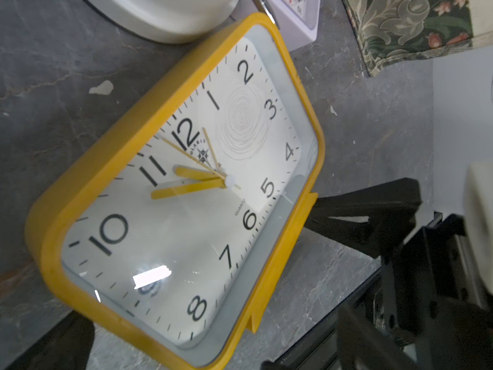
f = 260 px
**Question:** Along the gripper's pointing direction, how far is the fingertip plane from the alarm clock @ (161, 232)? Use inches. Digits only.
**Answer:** 1.0

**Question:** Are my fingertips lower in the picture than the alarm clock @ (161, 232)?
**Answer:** yes

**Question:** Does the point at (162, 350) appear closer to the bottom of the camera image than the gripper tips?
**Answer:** yes

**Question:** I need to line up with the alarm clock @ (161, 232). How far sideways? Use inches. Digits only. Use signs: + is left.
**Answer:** 0.9

